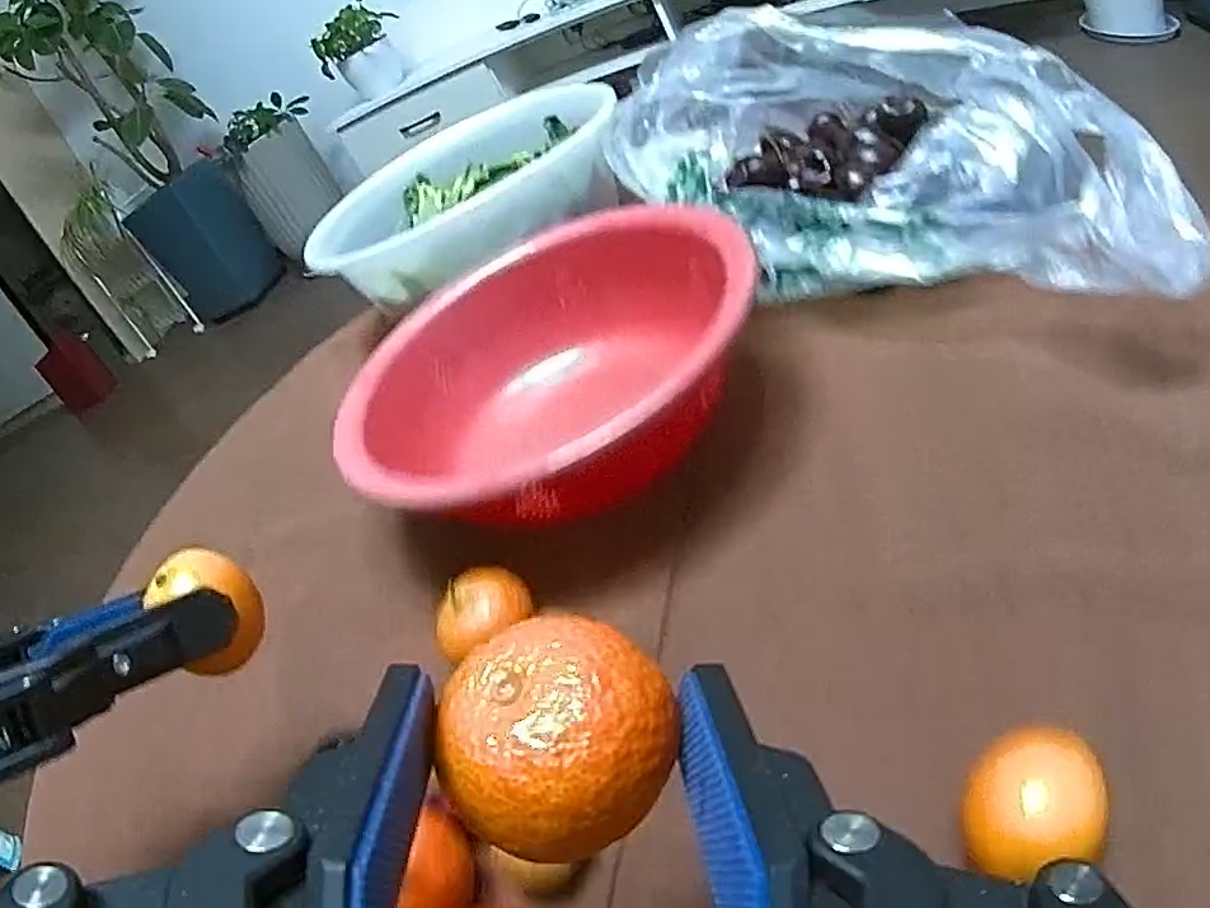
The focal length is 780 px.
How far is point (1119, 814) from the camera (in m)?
0.145
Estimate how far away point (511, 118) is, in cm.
56.5
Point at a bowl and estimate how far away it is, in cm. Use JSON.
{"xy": [561, 378], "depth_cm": 39.3}
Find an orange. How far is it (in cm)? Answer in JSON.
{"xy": [553, 750], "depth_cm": 10.8}
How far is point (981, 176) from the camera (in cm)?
28.6
